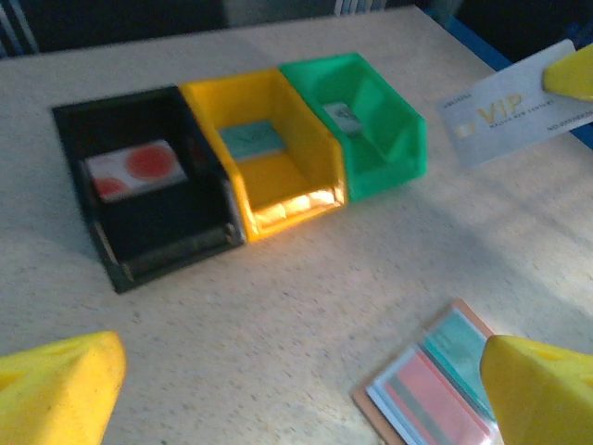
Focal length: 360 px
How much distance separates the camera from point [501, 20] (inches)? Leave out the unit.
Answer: 27.9
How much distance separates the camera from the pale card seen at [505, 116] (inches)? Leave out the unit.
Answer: 9.7
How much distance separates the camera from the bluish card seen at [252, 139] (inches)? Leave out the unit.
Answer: 17.6
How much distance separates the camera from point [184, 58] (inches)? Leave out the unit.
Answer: 21.0
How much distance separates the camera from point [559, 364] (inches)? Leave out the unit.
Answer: 2.9
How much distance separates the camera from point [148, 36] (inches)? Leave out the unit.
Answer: 21.3
